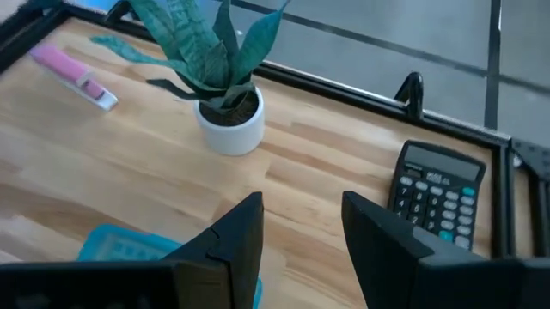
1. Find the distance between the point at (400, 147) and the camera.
~45.8 centimetres
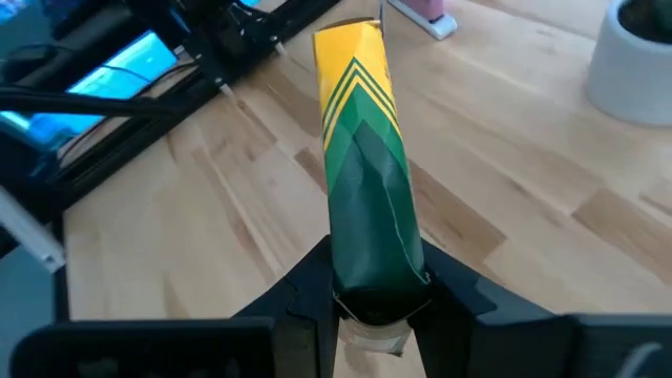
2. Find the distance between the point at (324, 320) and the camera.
~6.7 centimetres
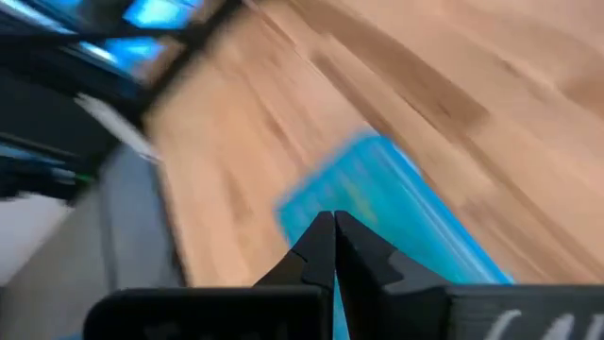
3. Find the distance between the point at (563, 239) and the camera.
~22.2 centimetres
